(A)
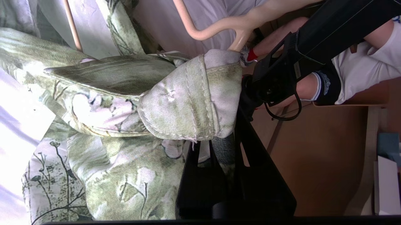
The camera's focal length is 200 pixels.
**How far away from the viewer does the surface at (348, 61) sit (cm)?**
98.5 centimetres

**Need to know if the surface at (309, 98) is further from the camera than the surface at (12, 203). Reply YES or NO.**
YES

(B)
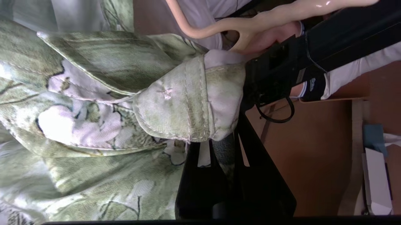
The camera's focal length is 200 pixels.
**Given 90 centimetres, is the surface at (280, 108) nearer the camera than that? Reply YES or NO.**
NO

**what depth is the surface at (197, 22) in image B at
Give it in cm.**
49.4 centimetres

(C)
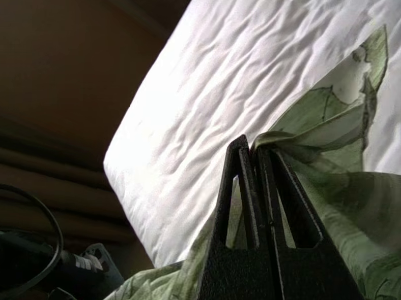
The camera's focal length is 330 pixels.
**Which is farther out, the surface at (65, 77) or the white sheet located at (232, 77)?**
The surface at (65, 77)

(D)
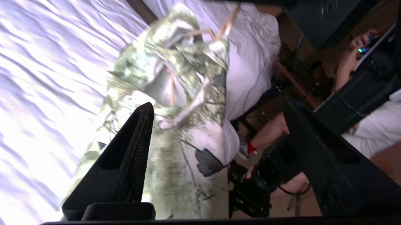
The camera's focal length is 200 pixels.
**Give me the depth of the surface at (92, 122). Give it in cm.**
40.9 centimetres

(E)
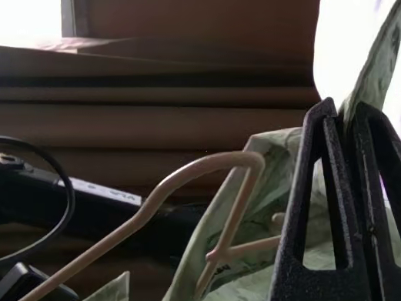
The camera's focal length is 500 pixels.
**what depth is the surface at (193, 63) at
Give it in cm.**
147.7 centimetres

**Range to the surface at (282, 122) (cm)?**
149.2 centimetres

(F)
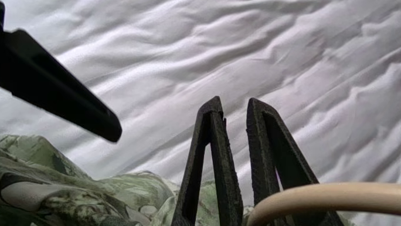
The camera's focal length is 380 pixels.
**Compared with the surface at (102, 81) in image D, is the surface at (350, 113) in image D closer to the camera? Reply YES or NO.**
YES

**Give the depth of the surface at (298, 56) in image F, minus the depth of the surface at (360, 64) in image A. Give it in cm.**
-45.1 centimetres

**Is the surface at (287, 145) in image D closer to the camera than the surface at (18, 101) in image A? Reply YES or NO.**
NO

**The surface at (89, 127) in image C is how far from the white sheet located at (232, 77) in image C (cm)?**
111.2 centimetres

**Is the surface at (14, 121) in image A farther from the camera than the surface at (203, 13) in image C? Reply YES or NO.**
NO

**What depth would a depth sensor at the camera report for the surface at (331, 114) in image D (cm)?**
36.7 centimetres

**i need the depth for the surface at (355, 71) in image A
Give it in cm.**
98.2 centimetres

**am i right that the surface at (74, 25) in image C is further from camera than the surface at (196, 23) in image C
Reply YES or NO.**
YES

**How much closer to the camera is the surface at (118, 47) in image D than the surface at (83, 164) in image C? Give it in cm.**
98.4 centimetres

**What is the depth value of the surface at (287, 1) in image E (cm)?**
145.3 centimetres

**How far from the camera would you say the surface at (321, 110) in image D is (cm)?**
37.5 centimetres

